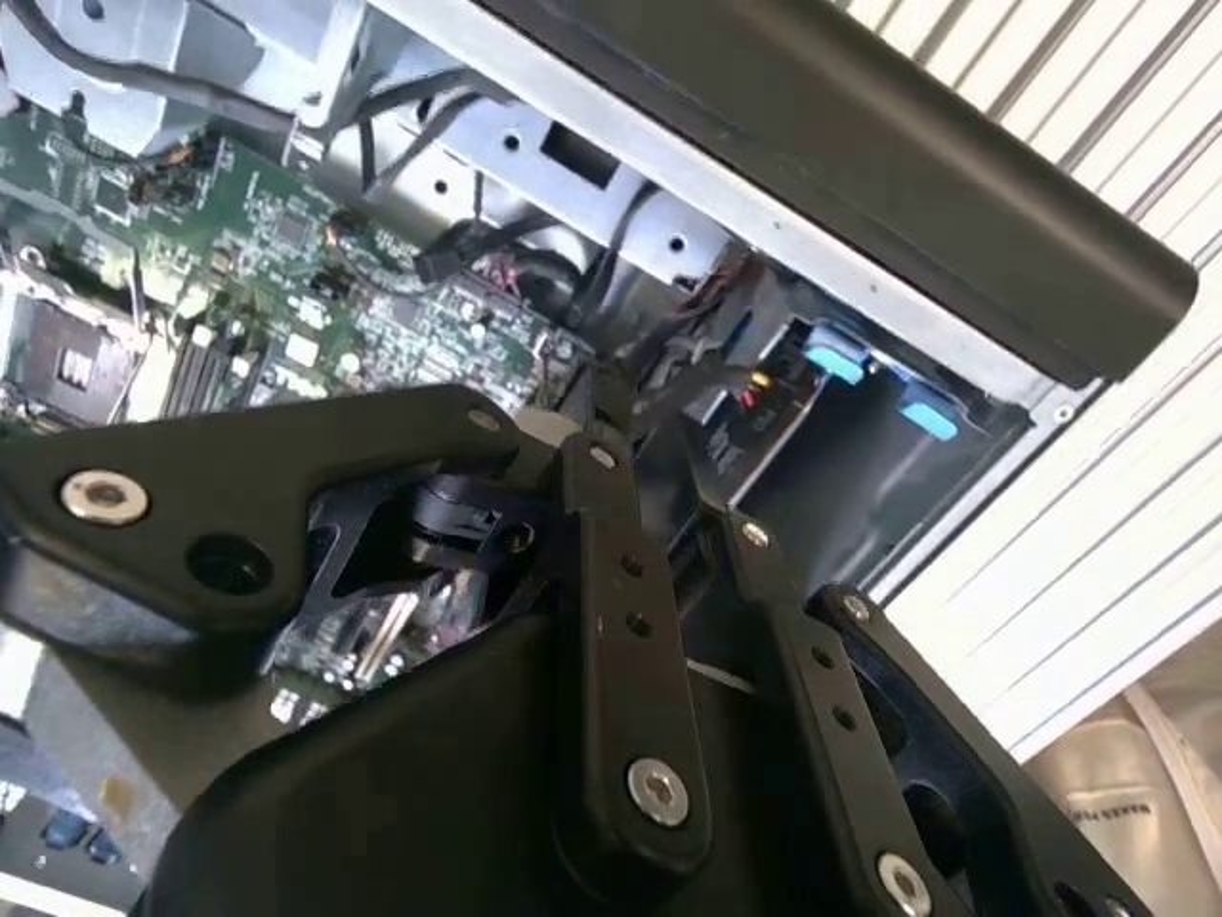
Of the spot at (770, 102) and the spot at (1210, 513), the spot at (770, 102) is higher.
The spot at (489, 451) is 24.4 cm above the table.
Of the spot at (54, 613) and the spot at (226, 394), the spot at (226, 394) is lower.
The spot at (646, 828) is 29.9 cm above the table.
